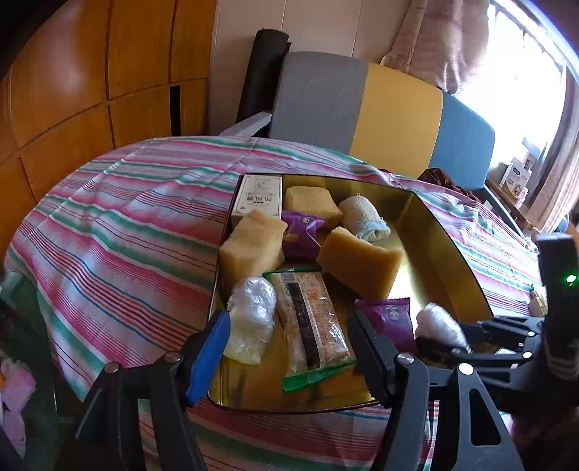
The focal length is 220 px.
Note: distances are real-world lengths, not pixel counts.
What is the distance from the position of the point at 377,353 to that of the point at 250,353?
10.5 cm

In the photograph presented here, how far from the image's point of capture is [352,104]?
0.770 m

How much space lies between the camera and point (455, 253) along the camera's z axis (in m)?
0.228

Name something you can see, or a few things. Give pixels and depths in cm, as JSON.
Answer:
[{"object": "striped cloth", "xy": [119, 236], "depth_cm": 24.7}, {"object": "cereal bar", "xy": [308, 319], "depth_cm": 16.8}, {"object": "white box", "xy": [258, 196], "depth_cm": 24.6}, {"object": "rolled bandage", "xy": [364, 219], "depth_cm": 26.1}]

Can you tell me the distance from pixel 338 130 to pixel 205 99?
0.832m

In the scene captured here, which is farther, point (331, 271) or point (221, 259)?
point (331, 271)

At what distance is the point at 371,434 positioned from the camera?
126 mm

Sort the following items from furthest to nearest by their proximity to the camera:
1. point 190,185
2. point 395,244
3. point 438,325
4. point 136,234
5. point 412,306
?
1. point 190,185
2. point 395,244
3. point 136,234
4. point 412,306
5. point 438,325

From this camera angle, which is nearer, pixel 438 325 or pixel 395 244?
pixel 438 325

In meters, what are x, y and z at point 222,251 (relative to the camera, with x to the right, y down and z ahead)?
(-0.052, -0.002, 0.171)

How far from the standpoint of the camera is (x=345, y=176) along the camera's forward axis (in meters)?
0.431

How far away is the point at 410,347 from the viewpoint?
0.148 meters

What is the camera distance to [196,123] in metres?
1.035

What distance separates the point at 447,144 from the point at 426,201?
668 millimetres

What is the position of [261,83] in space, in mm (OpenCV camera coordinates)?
(-126, -817, 834)

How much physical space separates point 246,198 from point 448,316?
0.236m

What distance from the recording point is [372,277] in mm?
189

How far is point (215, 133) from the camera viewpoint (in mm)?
1220
